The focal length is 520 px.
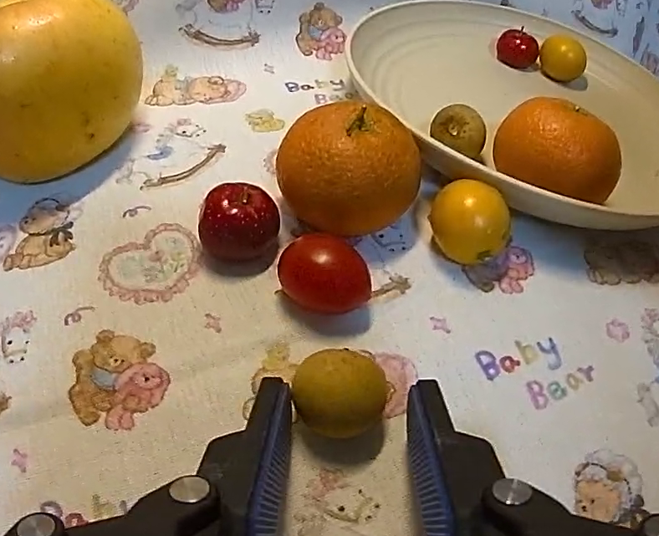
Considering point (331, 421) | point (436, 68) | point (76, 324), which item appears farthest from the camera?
point (436, 68)

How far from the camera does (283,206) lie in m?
0.188

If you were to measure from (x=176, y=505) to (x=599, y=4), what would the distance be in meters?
0.388

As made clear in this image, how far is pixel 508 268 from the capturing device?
0.177 metres

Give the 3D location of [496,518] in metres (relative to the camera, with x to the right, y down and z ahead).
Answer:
(0.026, 0.040, 0.072)

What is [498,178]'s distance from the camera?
0.165 metres

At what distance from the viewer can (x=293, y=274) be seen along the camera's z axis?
0.149m

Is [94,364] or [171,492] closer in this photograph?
[171,492]

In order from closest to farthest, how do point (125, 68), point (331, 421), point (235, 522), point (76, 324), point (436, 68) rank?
point (235, 522)
point (331, 421)
point (76, 324)
point (125, 68)
point (436, 68)

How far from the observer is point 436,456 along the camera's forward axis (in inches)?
3.61

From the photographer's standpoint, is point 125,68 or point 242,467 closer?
point 242,467

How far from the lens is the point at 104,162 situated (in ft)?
0.656

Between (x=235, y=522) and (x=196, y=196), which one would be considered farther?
(x=196, y=196)

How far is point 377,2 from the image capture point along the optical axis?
0.267 meters

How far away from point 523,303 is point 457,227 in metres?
0.036

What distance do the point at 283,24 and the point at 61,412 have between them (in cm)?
21.9

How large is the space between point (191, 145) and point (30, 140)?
7.2cm

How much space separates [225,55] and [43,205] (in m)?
0.124

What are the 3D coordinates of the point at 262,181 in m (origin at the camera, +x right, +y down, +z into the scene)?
(-0.026, -0.033, 0.197)

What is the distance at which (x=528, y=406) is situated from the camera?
141 millimetres

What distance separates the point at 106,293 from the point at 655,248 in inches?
8.55

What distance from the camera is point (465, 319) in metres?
0.161

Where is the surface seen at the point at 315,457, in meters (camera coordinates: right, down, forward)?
(-0.004, 0.050, 0.128)
